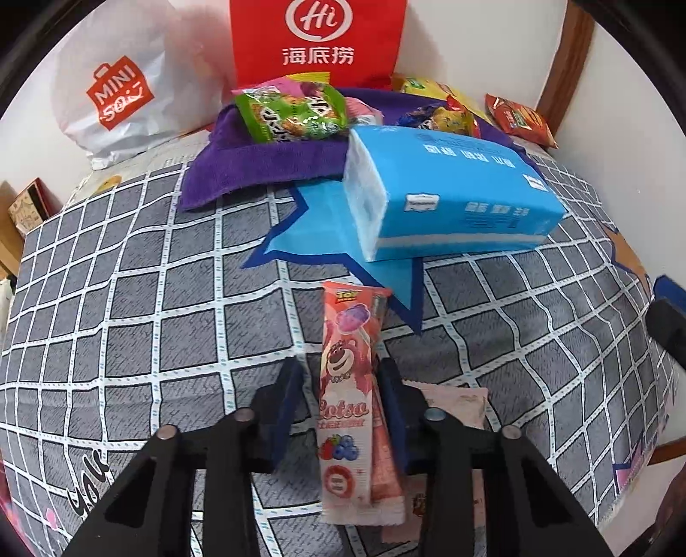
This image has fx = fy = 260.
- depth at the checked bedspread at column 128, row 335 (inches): 4.6
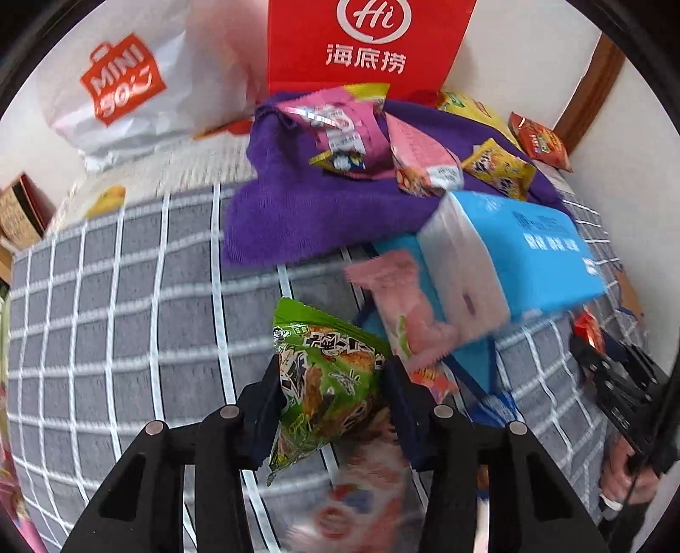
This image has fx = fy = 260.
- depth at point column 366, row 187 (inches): 7.8
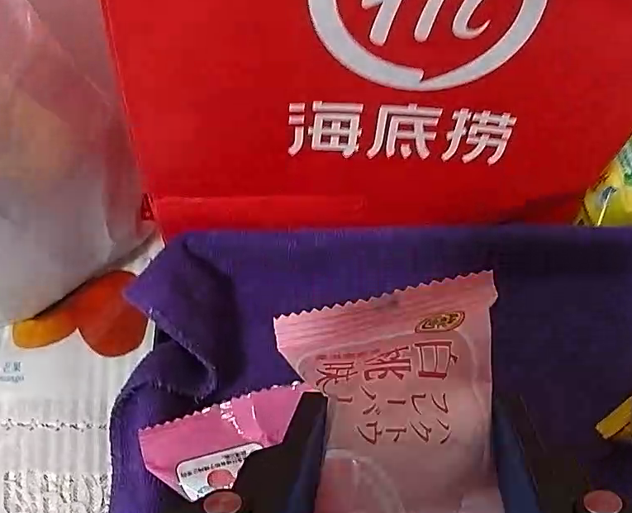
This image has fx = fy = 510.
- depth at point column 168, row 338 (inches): 8.1
